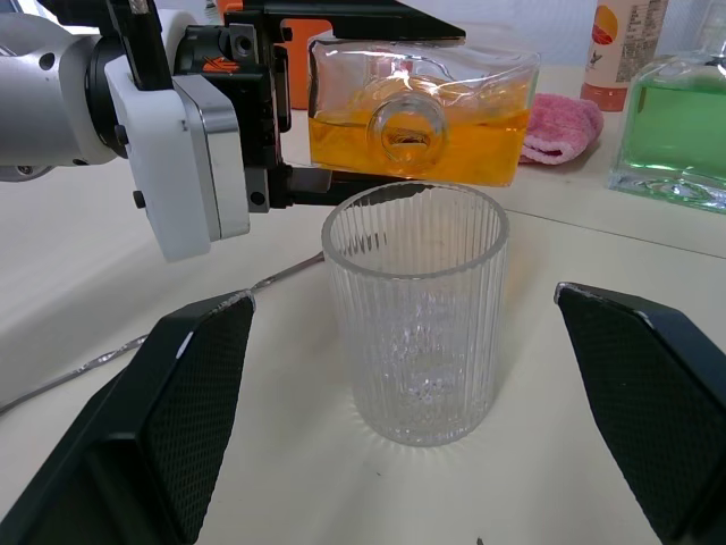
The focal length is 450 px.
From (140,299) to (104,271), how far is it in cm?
5.5

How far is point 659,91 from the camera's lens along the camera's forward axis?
0.985 ft

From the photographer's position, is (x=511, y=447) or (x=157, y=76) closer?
(x=157, y=76)

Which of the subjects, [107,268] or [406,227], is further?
[107,268]

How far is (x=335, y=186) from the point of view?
0.630 ft

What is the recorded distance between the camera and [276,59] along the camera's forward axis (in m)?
0.176

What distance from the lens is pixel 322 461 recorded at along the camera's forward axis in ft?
0.650

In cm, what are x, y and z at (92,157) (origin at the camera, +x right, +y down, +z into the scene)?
(-10.3, -4.3, 16.6)

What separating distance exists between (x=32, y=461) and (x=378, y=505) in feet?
0.547

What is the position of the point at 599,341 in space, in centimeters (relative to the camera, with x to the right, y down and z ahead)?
(4.6, 1.4, 8.5)

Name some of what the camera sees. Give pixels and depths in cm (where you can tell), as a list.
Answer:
- yellow-orange liquid (478,143): 17.6 cm
- ribbed clear glass tumbler (415,312)

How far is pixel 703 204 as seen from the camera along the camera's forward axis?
311 mm

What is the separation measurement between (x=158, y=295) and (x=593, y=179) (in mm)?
349

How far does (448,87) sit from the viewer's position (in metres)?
0.169

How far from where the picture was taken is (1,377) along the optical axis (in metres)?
0.253

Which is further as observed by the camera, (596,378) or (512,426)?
(512,426)

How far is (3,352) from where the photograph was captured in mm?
270

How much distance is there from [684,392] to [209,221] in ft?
0.398
